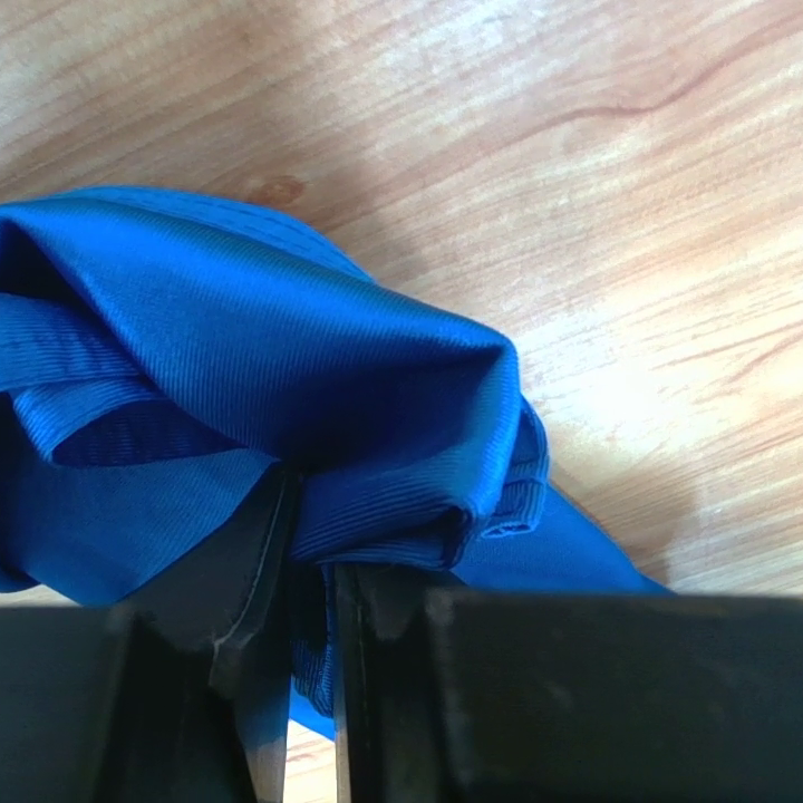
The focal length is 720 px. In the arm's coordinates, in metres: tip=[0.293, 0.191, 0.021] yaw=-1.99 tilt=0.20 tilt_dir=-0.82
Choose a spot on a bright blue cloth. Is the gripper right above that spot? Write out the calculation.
Bright blue cloth: at (37, 399)
Spot straight below the gripper: (307, 454)
Offset right in the image ≈ -0.040 m
Offset up in the image ≈ 0.045 m
Image right, in the arm's axes = (cos(yaw), sin(yaw)) = (cos(-1.99), sin(-1.99)) = (-0.407, -0.913)
Image up, in the arm's axes = (-sin(yaw), cos(yaw)) = (0.913, -0.407)
Move = offset right × image right + offset up × image up = -0.040 × (-0.407, -0.913) + 0.045 × (0.913, -0.407) = (0.057, 0.018) m
New position = tip + move = (0.293, 0.191) + (0.057, 0.018) = (0.350, 0.209) m
Length of the move = √(0.057² + 0.018²) = 0.060 m
Lined up (within 0.02 m)? 0.060 ≥ 0.02, so no
